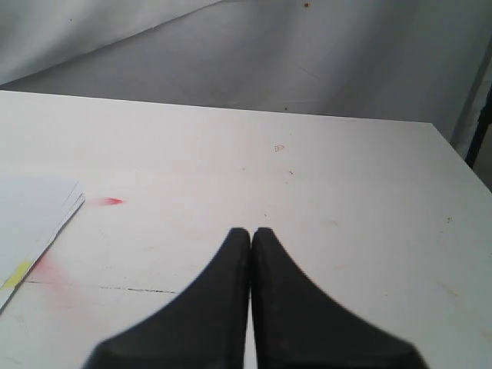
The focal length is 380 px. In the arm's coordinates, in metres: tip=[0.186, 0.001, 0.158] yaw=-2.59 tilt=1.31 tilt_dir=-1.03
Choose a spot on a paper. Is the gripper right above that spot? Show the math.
Paper: pixel (36, 205)
Spot straight below the gripper: below the image
Offset right in the image ≈ -0.211 m
Offset up in the image ≈ 0.237 m
Image right, in the arm's axes = (cos(yaw), sin(yaw)) = (cos(-2.59), sin(-2.59)) = (-0.852, -0.524)
Image up, in the arm's axes = (-sin(yaw), cos(yaw)) = (0.524, -0.852)
Move = offset right · image right + offset up · image up = -0.211 · (-0.852, -0.524) + 0.237 · (0.524, -0.852) = (0.304, -0.091) m
New position = tip + move = (0.186, 0.001) + (0.304, -0.091) = (0.490, -0.090) m
Length of the move = √(0.304² + (-0.091)²) = 0.317 m
Lined up (within 0.02 m)? 0.317 ≥ 0.02, so no
